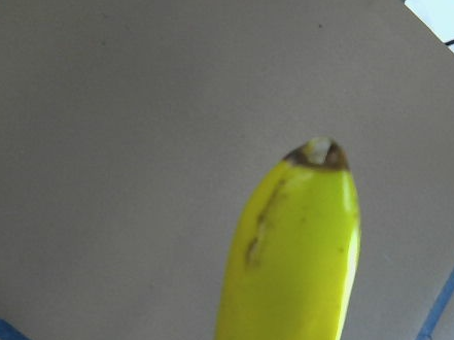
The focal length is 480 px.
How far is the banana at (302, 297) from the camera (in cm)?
11.9
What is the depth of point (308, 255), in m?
0.116
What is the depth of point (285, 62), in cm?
37.3
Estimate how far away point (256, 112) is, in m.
0.359
